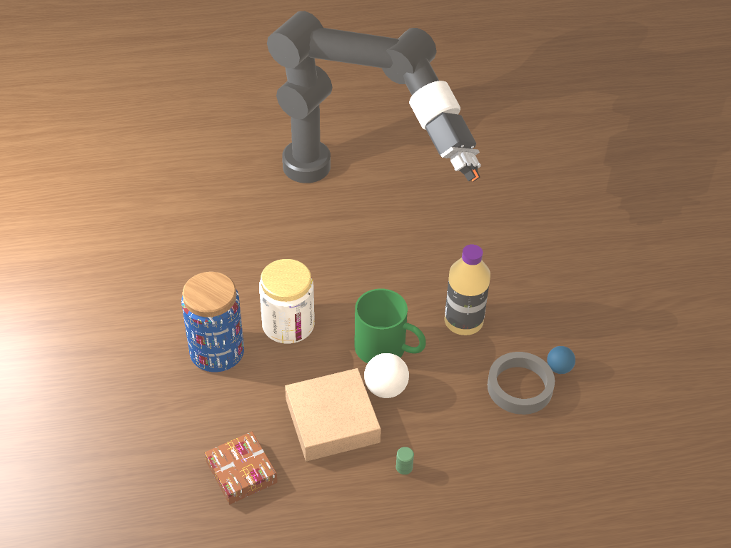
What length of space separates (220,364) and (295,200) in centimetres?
38.4

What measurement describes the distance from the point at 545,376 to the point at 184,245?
635mm

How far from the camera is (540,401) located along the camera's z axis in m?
1.73

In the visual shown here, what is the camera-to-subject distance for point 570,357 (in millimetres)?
1764

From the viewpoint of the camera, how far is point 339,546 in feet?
5.23

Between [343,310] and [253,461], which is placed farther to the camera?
[343,310]

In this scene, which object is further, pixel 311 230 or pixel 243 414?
pixel 311 230

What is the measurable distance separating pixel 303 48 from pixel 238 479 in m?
0.68

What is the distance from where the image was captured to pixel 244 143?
2.12 m

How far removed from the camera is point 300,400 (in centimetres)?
170.5

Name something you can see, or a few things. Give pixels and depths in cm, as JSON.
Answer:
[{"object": "ball", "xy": [561, 359], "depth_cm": 176.1}]

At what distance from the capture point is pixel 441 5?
240.1 centimetres

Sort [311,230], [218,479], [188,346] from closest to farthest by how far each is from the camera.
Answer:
[218,479] < [188,346] < [311,230]

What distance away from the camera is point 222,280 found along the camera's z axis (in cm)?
170.8

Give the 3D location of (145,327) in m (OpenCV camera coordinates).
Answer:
(-0.345, 0.085, 1.836)

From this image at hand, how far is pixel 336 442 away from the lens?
5.466 ft

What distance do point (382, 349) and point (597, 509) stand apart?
38.9cm

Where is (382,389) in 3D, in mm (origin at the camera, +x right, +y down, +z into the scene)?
(25, 170, 1716)
